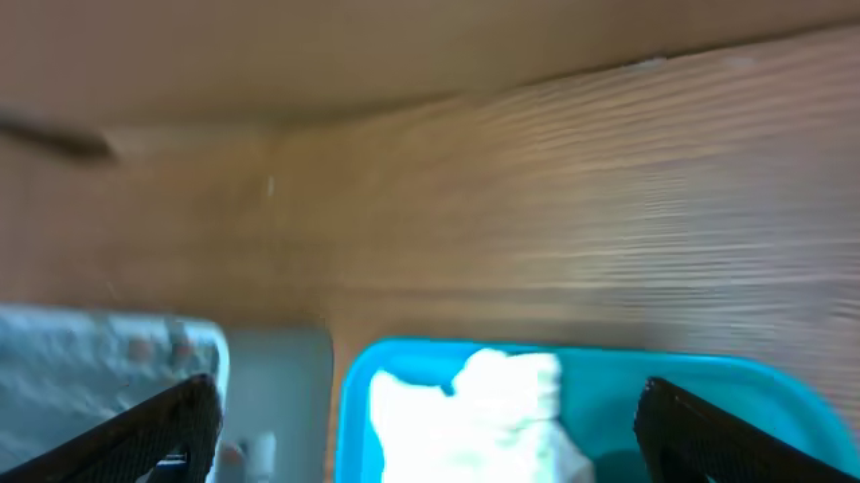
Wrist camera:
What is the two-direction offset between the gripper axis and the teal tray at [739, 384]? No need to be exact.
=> 175 millimeters right, 103 millimeters down
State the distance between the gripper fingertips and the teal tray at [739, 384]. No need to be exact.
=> 234 millimeters
